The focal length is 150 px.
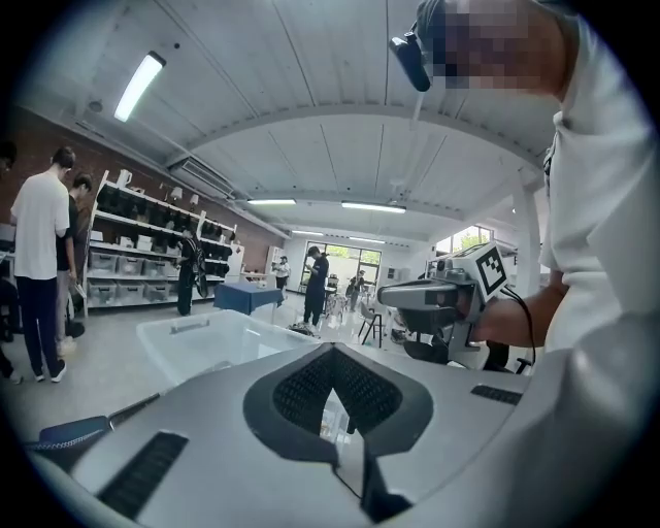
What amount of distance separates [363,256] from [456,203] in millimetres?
3169

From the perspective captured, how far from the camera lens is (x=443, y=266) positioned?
222mm

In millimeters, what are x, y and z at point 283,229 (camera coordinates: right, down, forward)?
(-1656, -1226, 5312)

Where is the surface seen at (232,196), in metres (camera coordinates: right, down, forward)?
(-2.481, -1.727, 3.406)

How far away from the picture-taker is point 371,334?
3.08m

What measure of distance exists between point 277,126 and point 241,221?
367.1 cm

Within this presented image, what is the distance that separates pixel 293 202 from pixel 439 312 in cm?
329.7

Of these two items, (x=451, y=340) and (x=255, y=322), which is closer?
(x=451, y=340)

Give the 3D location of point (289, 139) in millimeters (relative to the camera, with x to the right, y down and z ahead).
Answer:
(-554, -1707, 1759)

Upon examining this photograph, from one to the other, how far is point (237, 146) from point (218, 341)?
8.977 ft

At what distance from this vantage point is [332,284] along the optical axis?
17.027 ft

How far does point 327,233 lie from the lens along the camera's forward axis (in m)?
5.10

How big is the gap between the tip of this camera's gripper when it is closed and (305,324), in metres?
3.10

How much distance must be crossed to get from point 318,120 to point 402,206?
198.9 cm

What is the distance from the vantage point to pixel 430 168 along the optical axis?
1.81 meters

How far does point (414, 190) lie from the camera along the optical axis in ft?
8.09

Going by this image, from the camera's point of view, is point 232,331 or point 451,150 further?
point 451,150

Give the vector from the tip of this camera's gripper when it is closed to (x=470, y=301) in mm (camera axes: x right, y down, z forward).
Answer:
(182, -2, 53)

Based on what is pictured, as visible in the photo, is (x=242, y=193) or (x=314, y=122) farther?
(x=242, y=193)

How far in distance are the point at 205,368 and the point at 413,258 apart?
19.352ft

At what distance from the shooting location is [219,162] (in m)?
2.26

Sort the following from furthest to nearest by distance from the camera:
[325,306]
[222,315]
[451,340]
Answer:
[325,306] → [222,315] → [451,340]

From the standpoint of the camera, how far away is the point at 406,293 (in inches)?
7.44

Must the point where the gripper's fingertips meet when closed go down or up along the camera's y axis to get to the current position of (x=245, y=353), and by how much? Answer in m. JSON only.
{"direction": "down", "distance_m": 0.354}

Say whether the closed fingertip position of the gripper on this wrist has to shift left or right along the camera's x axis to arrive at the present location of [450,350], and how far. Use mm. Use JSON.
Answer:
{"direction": "right", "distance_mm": 163}

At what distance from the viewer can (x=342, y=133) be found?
5.167 feet

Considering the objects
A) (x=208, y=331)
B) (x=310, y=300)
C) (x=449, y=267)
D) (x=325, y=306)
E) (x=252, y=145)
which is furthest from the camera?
(x=325, y=306)
